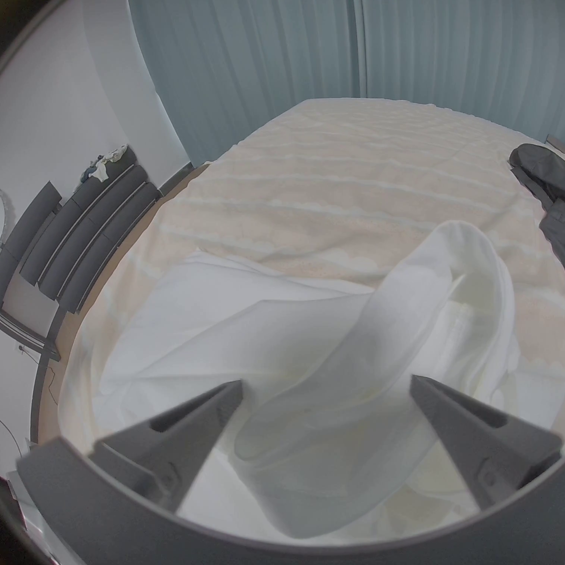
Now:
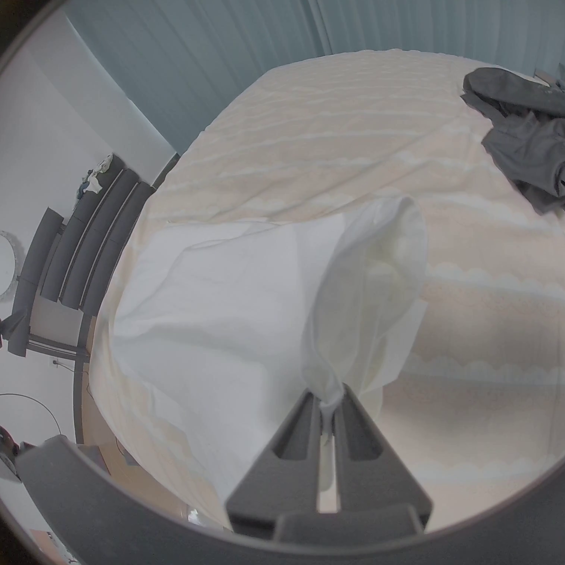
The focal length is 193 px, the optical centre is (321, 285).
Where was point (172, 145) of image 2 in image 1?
[187, 152]
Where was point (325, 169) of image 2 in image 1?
[418, 233]
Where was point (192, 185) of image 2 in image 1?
[228, 205]
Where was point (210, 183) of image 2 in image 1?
[256, 208]
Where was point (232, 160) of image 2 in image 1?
[285, 188]
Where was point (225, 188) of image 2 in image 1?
[282, 222]
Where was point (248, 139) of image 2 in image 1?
[303, 167]
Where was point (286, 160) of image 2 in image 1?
[364, 207]
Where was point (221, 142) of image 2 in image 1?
[265, 162]
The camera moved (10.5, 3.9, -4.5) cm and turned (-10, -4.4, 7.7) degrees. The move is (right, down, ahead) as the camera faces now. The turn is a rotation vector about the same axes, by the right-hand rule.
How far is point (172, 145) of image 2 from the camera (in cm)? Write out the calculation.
Same point in image 1: (187, 152)
Lens distortion: too large to triangulate
Depth ~ 132.8 cm
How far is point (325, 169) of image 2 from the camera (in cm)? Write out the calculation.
Same point in image 1: (418, 233)
Lens distortion: too large to triangulate
Depth ~ 21.6 cm
